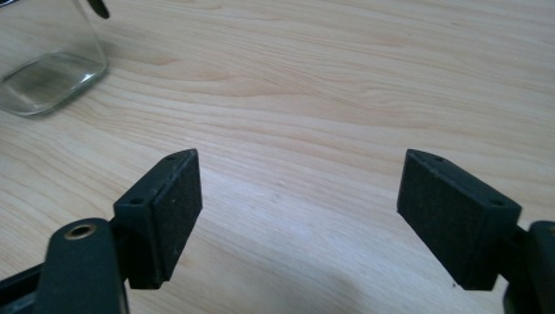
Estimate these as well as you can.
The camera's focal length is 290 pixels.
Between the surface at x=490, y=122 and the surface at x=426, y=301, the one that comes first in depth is the surface at x=426, y=301.
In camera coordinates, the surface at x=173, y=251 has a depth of 3 in.
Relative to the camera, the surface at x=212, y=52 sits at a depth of 9 in.
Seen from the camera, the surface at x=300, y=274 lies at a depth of 5 in.
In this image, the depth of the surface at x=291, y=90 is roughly 8 in.
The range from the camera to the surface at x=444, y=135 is 7 in.
